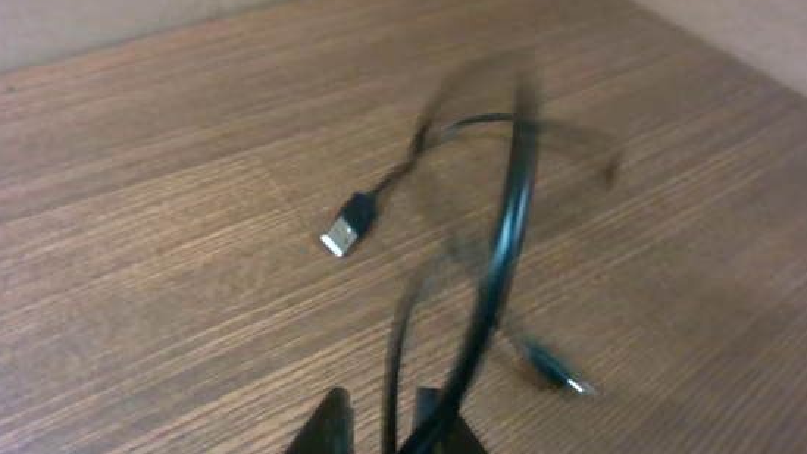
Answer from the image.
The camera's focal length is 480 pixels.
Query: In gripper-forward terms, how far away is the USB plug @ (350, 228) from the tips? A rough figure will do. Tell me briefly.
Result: Estimated 13 cm.
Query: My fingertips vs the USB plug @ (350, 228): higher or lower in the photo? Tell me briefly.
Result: The fingertips are lower in the photo.
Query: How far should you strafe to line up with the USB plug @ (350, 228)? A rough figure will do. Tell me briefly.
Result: From here, 2 cm to the left.
